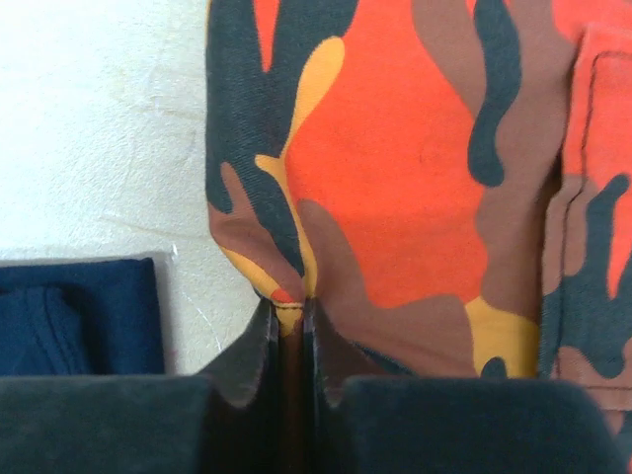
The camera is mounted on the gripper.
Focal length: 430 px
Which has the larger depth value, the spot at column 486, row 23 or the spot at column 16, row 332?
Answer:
spot at column 486, row 23
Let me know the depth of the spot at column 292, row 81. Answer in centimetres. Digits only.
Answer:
15.9
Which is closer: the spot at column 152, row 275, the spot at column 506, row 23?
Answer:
spot at column 152, row 275
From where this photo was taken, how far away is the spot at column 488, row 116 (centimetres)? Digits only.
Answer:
17.6
